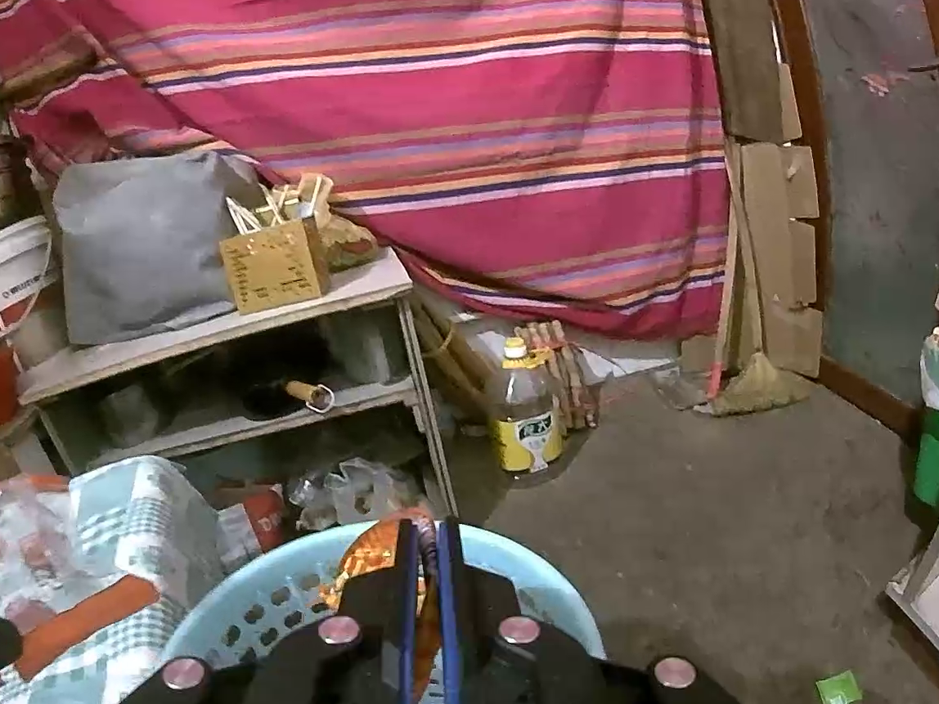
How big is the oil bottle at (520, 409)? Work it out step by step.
Actual size ≈ 30.4 cm
Edge pixels: (505, 341), (534, 472)
Apparent size = √((534 - 505)² + (472 - 341)²) = 134 px
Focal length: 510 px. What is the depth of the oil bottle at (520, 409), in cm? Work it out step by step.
Depth = focal length × actual size / apparent size = 510 × 30.4 / 134 = 115.7 cm
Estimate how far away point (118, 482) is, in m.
0.494
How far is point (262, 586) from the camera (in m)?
0.315
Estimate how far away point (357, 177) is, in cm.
101.0
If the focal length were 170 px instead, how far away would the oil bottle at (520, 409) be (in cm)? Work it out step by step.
Depth = focal length × actual size / apparent size = 170 × 30.4 / 134 = 38.6 cm
